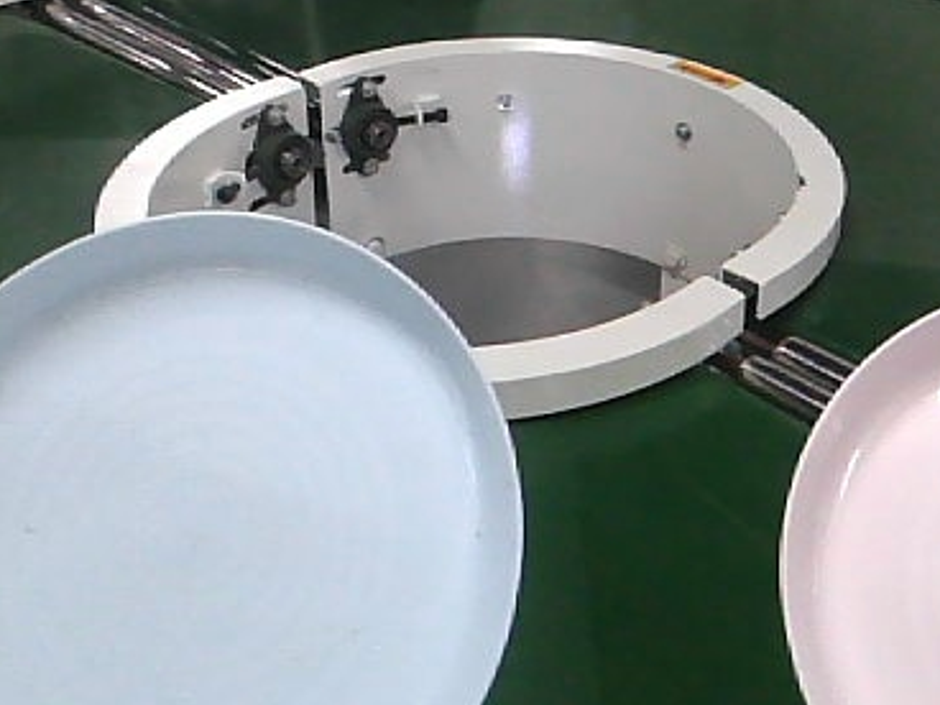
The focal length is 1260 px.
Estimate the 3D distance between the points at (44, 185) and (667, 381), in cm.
62.7
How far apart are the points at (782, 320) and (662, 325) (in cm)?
12.9
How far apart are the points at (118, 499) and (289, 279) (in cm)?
8.1
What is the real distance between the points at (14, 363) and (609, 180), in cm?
101.8
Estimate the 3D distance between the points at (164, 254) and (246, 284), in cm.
2.6
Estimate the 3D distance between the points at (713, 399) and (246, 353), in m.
0.529
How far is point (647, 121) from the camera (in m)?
1.318
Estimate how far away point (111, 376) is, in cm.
37.9
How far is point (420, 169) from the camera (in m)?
1.367
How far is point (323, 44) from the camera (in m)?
1.463
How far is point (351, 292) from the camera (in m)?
0.389
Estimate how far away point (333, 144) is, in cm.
129.5
